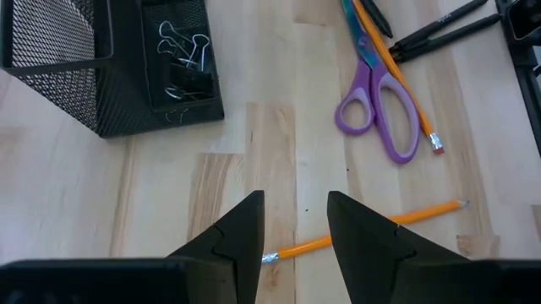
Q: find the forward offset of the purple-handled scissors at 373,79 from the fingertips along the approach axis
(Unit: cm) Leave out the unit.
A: 17.4
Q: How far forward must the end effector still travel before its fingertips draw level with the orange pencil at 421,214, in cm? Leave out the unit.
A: 10.3
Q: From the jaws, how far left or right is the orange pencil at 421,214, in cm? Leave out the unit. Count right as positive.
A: 11.5
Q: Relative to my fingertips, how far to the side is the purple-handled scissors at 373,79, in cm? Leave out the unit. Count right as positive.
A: 8.5
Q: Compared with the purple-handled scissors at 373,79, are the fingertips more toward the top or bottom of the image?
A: bottom
